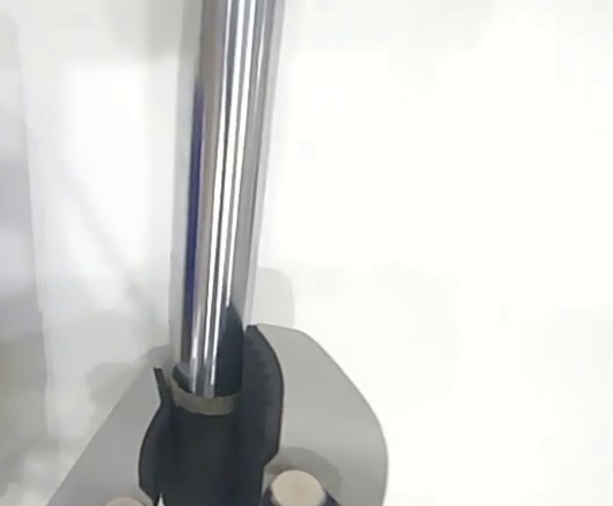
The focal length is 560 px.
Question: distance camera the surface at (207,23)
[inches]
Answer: 3.7 inches

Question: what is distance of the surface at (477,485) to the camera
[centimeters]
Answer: 15.8 centimeters

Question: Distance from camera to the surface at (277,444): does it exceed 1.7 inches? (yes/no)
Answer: yes

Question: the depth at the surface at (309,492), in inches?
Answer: 3.1 inches

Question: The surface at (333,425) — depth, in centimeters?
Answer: 9.2 centimeters

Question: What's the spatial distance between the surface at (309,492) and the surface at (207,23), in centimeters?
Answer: 7.6 centimeters

